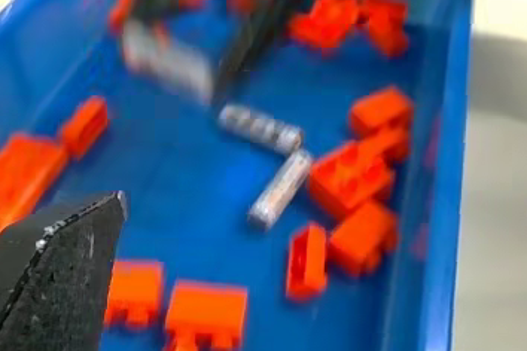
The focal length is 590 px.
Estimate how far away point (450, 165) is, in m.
0.241
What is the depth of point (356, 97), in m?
0.347
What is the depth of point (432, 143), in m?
0.265
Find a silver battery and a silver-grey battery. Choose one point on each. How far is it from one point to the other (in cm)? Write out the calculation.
Silver battery: pixel (252, 125), depth ≈ 31.2 cm
Silver-grey battery: pixel (289, 180), depth ≈ 28.4 cm
Difference in the image plane ≈ 3.4 cm
Depth difference = 31.2 − 28.4 = 2.8 cm
Total distance = √(difference in the image plane² + depth difference²) = √(3.4² + 2.8²) = 4.4 cm
